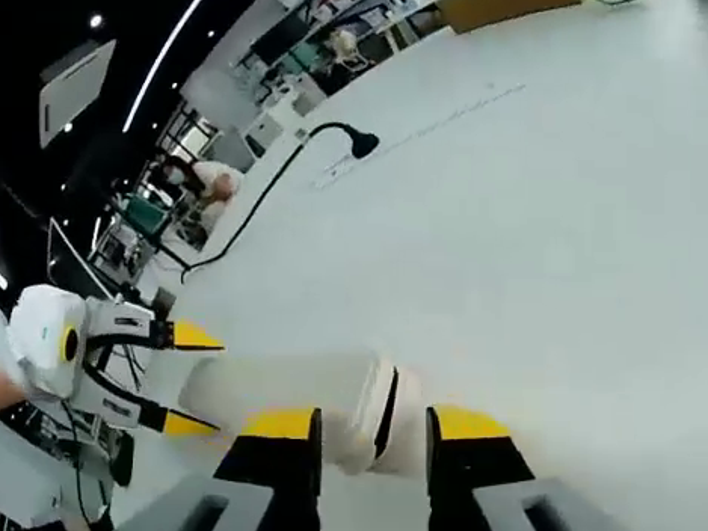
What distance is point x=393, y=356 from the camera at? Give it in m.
0.17 metres
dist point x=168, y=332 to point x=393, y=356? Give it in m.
0.19 metres
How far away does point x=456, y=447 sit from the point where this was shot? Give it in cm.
8 centimetres
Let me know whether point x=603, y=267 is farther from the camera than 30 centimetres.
nope
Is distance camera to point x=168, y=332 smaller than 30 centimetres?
yep
